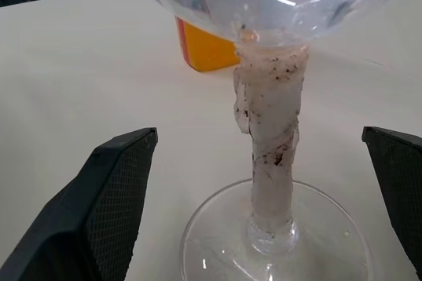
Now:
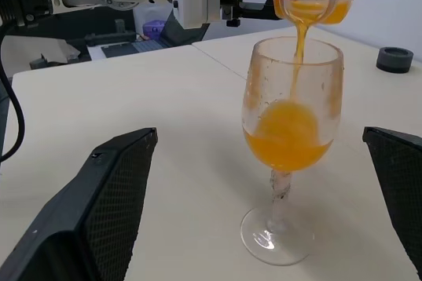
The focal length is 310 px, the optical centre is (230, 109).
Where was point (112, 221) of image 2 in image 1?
on the gripper
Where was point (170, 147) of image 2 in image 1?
[79, 109]
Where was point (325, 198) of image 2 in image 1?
hidden
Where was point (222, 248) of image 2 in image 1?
out of view
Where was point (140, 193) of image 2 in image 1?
on the gripper
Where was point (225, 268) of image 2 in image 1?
out of view
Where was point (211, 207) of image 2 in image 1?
hidden
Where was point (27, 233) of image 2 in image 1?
on the gripper
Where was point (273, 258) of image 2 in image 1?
out of view
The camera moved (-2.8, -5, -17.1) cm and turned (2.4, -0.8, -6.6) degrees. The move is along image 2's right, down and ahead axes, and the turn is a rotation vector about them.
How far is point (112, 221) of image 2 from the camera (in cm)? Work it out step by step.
In image 1: it moves with the camera, so can't triangulate
Depth by eye: about 6.8 cm
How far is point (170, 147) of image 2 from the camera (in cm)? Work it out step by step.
In image 1: (79, 109)
Lens distortion: small
Corrected for the turn = (79, 109) rotated by (-2.4, 0.8, 6.6) degrees = (85, 105)
Disparity in x = 85 - 170 = -85 px
Pixels from centre = 85 - 230 = -145 px
Depth = (focal length * move right - pixels from centre * move ahead) / disparity = (310 * (-2.8) - (-145) * (-17.1)) / (-85) = (-868 - 2479.5) / (-85) = -3347.5 / (-85) = 39.4 cm
